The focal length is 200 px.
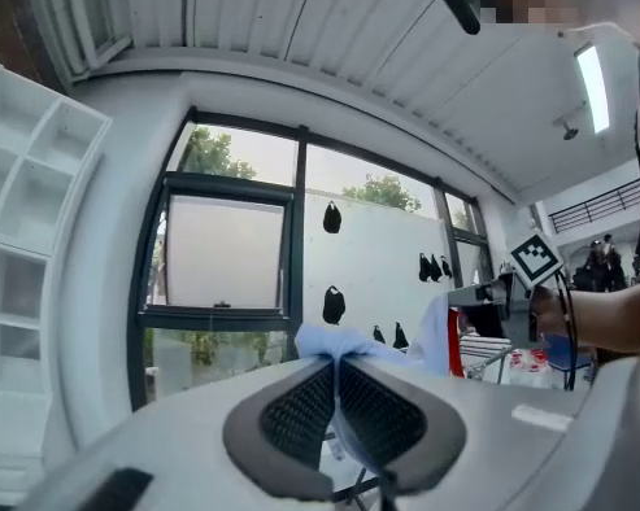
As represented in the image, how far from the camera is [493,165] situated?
1.99 metres

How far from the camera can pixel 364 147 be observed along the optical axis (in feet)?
5.53

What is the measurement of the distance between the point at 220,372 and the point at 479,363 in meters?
1.26

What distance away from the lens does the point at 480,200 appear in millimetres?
2253

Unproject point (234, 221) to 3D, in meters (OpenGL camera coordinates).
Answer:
(-0.557, 0.225, -1.216)

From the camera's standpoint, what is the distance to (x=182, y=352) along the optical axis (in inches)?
36.44

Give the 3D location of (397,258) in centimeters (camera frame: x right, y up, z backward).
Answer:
(65.6, -2.6, -157.6)

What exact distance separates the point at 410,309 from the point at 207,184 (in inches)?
69.28

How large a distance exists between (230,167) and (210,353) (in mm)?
1206

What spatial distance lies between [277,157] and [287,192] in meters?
0.36

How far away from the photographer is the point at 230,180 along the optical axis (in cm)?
115.8

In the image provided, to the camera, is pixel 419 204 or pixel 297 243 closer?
pixel 297 243

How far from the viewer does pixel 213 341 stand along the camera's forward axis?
1000 mm

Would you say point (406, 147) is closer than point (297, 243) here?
No

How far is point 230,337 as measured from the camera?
1.04 metres

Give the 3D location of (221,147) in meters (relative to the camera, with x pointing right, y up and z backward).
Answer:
(-0.730, 0.800, -1.267)

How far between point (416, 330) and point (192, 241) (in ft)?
5.86

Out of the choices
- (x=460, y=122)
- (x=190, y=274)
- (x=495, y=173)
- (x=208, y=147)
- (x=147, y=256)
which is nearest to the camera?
(x=147, y=256)

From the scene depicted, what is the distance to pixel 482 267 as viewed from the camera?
206.0 centimetres

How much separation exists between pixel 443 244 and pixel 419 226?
0.37 metres

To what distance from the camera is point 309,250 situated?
132.2 centimetres

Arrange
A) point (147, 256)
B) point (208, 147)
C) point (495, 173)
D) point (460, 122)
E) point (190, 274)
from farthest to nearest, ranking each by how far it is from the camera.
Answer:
point (495, 173), point (460, 122), point (208, 147), point (190, 274), point (147, 256)

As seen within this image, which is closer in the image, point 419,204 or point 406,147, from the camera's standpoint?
point 406,147
